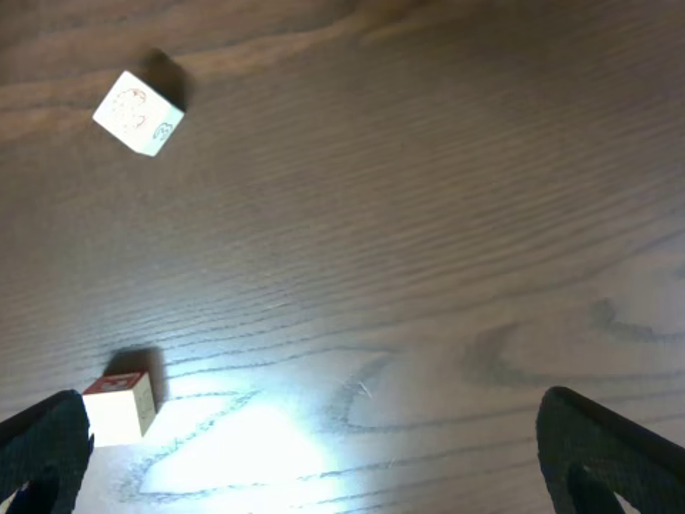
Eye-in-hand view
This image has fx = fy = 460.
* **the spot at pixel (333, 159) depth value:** 0.268 m
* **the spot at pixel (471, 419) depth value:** 0.293 m
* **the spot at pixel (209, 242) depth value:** 0.267 m
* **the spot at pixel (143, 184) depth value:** 0.260 m
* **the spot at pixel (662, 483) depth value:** 0.064 m
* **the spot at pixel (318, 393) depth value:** 0.283 m
